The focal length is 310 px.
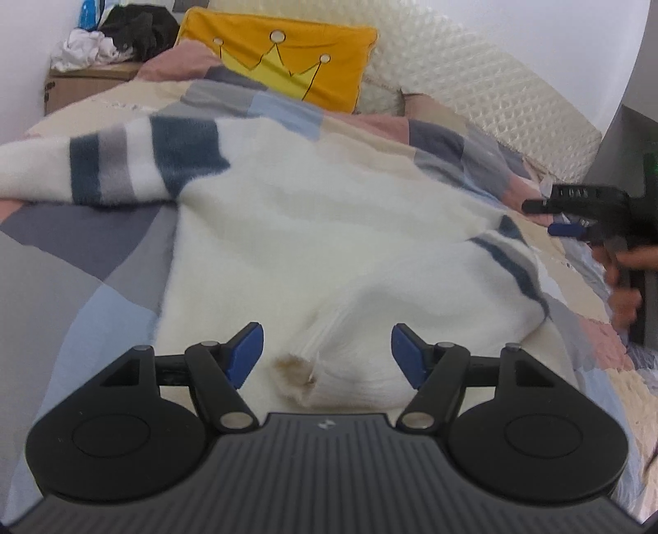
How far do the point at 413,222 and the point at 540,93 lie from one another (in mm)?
1120

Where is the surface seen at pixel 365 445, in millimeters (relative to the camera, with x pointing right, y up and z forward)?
(7, -36, 53)

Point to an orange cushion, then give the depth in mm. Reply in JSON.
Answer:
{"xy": [284, 62], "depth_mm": 799}

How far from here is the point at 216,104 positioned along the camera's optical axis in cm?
58.9

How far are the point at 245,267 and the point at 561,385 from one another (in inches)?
8.88

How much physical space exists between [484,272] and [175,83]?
0.77 meters

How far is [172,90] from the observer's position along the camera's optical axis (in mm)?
585

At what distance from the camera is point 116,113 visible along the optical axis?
421mm

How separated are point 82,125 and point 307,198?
1.331 ft

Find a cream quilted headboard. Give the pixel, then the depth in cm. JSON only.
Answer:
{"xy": [472, 102], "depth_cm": 99.4}

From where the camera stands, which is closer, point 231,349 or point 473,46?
point 231,349

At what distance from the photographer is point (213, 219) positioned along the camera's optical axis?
0.27 m

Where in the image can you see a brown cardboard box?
[83,82]

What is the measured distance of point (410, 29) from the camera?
0.87 metres

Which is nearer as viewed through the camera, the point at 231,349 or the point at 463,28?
the point at 231,349

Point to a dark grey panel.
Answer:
(629,135)

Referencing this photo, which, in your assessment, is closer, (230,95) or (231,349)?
(231,349)

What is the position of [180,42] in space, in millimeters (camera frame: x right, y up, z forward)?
(-459, 661, 702)

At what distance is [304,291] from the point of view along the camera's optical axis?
0.25 metres

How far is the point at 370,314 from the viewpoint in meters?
0.21

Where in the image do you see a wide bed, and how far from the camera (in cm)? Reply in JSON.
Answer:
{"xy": [102, 254], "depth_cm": 20.4}

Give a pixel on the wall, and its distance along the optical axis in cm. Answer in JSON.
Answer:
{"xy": [514, 24], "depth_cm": 84.4}

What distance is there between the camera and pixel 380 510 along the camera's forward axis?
38 millimetres
